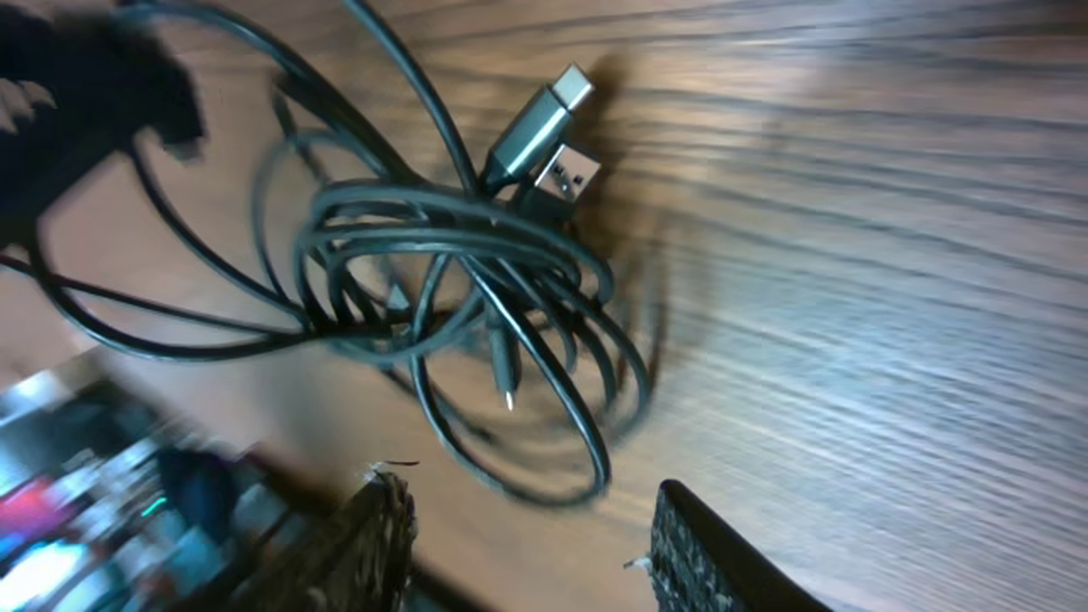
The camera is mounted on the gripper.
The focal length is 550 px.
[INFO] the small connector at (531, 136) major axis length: 3.9 centimeters
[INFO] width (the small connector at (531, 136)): 1.2 centimeters
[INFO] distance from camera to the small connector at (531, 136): 13.9 centimeters
